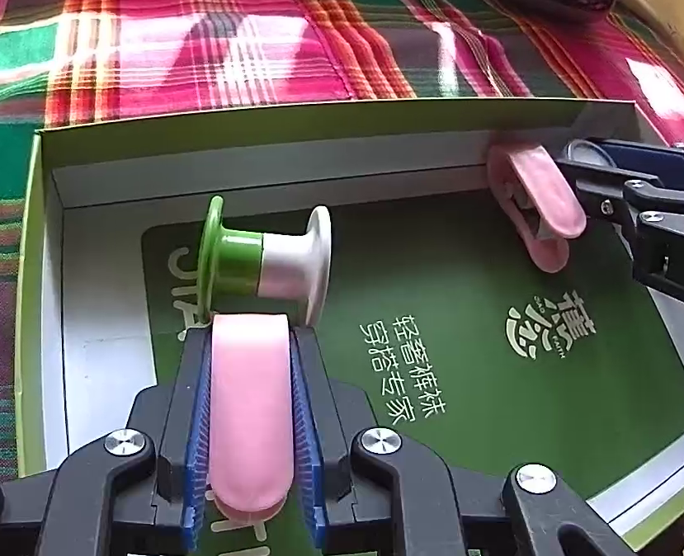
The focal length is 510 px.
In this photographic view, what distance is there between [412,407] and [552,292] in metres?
0.072

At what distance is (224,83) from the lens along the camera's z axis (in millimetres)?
198

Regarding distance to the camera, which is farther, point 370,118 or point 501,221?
point 501,221

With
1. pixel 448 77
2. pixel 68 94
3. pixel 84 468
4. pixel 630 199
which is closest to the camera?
pixel 84 468

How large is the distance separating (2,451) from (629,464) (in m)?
0.191

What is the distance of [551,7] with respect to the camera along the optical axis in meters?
0.308

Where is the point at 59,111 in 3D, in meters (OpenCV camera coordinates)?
(-0.109, -0.064, 0.169)

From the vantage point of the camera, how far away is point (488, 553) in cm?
7.4

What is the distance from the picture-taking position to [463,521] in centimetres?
7.3

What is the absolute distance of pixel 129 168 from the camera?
0.142 metres

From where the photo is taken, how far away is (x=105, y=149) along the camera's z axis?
0.132m

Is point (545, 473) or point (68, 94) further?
point (68, 94)

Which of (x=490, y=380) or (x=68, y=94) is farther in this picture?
(x=68, y=94)

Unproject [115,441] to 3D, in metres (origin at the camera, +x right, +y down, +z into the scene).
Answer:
(-0.036, 0.029, 0.076)

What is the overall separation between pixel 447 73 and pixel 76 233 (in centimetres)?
19.0

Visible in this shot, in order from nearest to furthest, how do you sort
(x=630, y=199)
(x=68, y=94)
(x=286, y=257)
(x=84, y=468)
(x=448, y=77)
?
(x=84, y=468)
(x=286, y=257)
(x=630, y=199)
(x=68, y=94)
(x=448, y=77)

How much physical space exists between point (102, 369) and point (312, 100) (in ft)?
0.453

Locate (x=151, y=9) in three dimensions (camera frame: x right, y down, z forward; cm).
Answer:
(-9.3, -13.6, 21.9)

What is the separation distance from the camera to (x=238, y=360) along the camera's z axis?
11.0 centimetres

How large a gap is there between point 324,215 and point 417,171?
0.065 meters

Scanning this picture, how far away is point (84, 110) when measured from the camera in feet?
0.565

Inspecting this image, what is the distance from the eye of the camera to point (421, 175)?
0.183 metres

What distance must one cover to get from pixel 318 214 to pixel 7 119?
0.438ft
